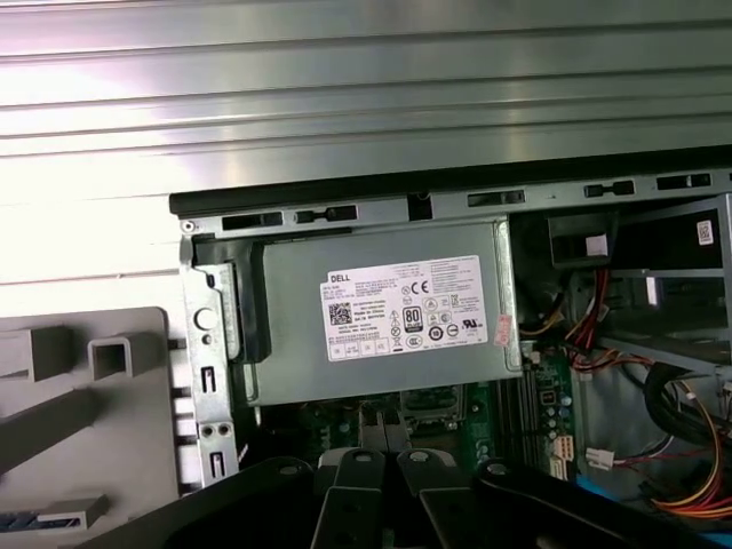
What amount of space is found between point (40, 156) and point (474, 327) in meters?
0.369

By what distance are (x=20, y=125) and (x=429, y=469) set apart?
1.394 ft

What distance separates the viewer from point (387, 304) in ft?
0.712

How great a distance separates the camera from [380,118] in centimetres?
37.1

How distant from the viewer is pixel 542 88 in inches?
14.75

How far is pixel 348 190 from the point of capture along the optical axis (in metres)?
0.205

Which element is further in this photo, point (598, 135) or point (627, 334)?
point (598, 135)

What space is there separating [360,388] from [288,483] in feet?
0.389

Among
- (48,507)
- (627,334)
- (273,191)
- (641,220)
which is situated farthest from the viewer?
(48,507)

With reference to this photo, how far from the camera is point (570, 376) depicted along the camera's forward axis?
36.9 centimetres

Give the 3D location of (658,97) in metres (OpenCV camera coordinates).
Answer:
(0.248, -0.156, 0.378)

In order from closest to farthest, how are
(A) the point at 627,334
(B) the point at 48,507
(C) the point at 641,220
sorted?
(C) the point at 641,220
(A) the point at 627,334
(B) the point at 48,507

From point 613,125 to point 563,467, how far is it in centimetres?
28.4

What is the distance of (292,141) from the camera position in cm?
37.0

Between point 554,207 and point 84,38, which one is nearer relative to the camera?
point 554,207

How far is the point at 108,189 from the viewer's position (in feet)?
1.200

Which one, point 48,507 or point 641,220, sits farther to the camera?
point 48,507

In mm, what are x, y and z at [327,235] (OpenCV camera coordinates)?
(-17, -23, 214)

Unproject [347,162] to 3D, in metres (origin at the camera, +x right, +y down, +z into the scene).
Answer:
(-0.014, -0.098, 0.371)

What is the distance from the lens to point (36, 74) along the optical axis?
0.363 meters

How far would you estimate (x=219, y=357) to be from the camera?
199mm

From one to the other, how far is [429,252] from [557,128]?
23.4 centimetres

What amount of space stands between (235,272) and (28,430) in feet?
0.670
